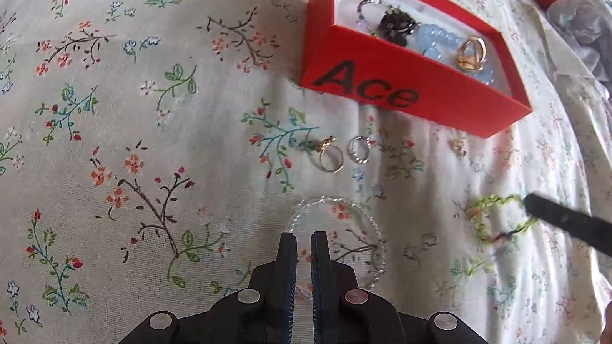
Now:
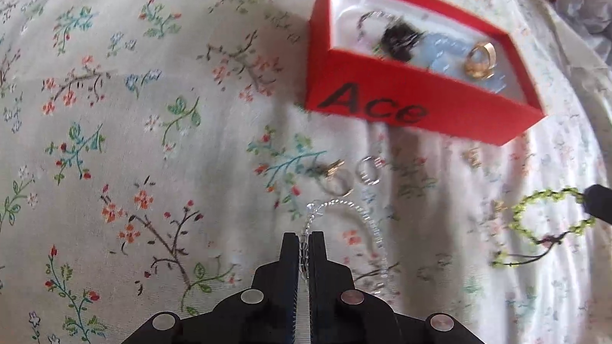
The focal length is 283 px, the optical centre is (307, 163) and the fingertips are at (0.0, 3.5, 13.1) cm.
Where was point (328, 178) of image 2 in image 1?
[320, 154]
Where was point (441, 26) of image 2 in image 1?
[436, 19]
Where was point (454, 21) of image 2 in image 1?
[449, 15]
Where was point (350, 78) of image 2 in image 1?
[348, 57]
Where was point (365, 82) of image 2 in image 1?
[362, 62]
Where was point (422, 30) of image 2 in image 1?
[418, 20]
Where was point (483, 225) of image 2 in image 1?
[466, 211]
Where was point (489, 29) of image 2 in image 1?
[482, 27]
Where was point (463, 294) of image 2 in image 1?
[447, 276]
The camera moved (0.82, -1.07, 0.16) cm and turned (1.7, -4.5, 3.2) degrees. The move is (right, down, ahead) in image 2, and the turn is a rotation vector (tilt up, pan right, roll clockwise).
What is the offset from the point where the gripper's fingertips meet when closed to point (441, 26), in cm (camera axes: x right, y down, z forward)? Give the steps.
Same point in image 1: (436, 19)
Lens distortion: too large to triangulate
Depth ≈ 19.3 cm
Right of the camera ≈ 11.0 cm
Down from the camera ≈ -11.2 cm
From the fingertips = (right, down, depth) − fingertips = (11.0, -11.2, 19.3) − (0.0, 3.5, 13.1) = (11.0, -14.7, 6.2) cm
Between the fingers? no
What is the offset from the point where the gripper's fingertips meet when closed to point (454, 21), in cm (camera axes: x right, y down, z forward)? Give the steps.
Same point in image 1: (449, 15)
Lens distortion: too large to triangulate
Depth ≈ 19.3 cm
Right of the camera ≈ 12.5 cm
Down from the camera ≈ -12.0 cm
From the fingertips = (right, down, depth) − fingertips = (12.5, -12.0, 19.3) − (0.0, 3.5, 13.1) = (12.5, -15.5, 6.2) cm
Between the fingers? no
